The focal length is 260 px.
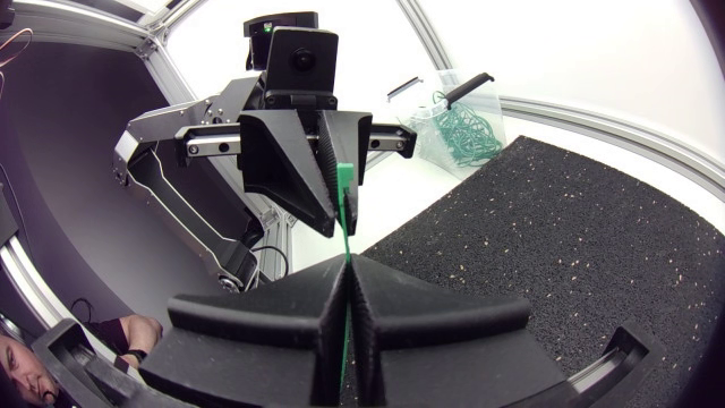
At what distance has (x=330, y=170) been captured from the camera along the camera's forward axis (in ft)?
0.38

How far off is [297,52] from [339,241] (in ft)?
1.55

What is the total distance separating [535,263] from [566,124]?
0.35 metres

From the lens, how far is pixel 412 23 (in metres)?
0.68

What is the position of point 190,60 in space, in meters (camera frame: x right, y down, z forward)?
(-0.490, -0.397, 0.598)

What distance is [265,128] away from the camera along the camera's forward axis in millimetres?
120

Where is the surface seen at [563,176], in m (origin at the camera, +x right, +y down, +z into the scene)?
(0.344, -0.024, 0.314)

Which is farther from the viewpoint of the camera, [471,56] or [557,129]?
[471,56]

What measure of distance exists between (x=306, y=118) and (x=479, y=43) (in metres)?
0.65

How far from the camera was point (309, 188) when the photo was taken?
0.10 m

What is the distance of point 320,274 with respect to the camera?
0.244 ft

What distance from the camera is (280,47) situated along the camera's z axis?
0.14 metres

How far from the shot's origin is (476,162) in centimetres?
47.4

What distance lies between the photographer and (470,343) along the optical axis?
0.04 meters

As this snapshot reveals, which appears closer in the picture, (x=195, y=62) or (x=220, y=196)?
(x=195, y=62)

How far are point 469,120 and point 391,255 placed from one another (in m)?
0.28

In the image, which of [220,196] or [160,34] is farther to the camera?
[220,196]
